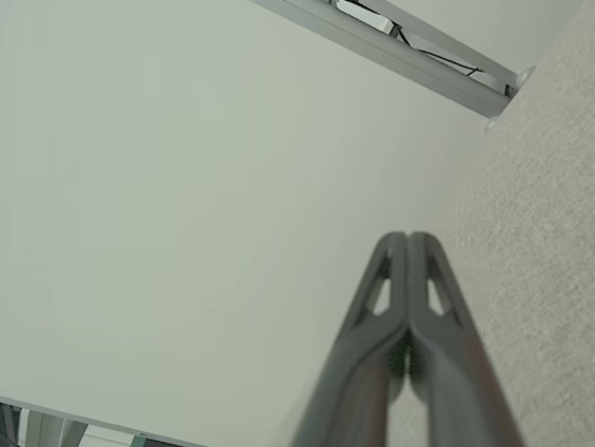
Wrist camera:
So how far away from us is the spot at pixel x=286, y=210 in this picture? 80.9 centimetres.
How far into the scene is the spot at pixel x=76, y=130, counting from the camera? 78.1 centimetres.
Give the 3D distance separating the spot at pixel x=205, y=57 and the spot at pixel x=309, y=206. 25.1 centimetres.
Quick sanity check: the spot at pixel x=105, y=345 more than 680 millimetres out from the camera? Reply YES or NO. YES.
